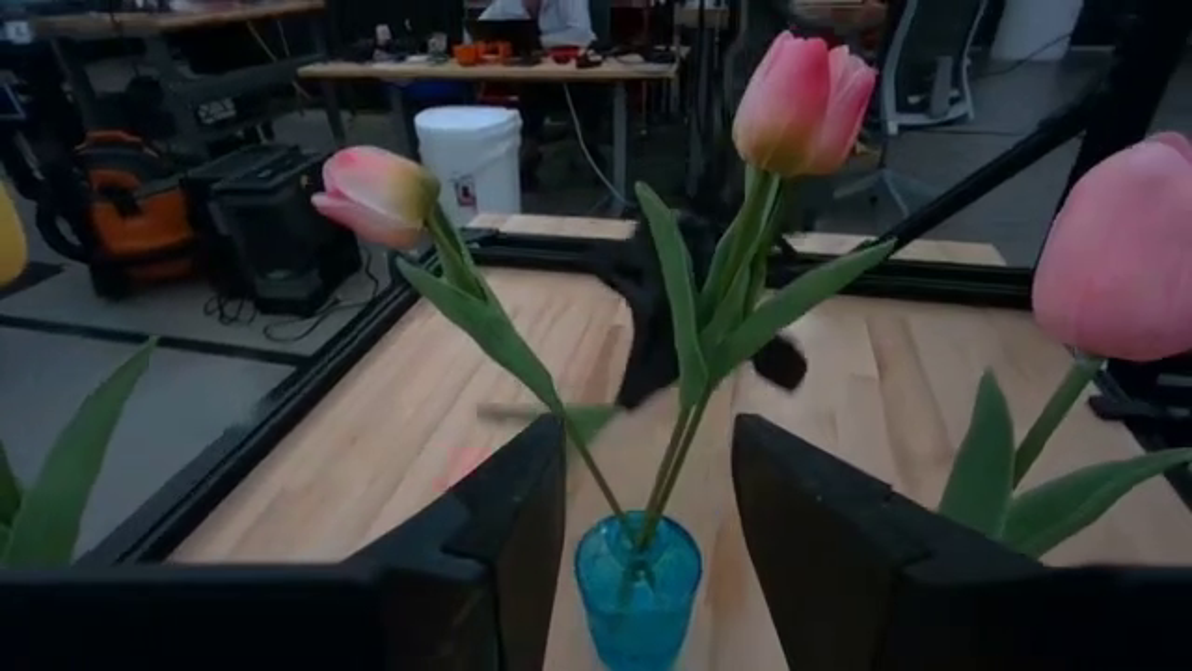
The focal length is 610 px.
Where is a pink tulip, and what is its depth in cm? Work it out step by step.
Pixel: (1114, 263)
Edges: (1112, 157), (1112, 356)
Span in pixels = 356 - 157 = 199 px
Real span ≈ 4.4 cm
Depth = focal length · real span / span in pixels = 610 · 4.4 / 199 = 13.5 cm
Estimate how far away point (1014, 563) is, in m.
0.06
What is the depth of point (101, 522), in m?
1.57
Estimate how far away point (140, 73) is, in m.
3.08
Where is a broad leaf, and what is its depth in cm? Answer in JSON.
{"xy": [43, 534], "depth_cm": 19.2}
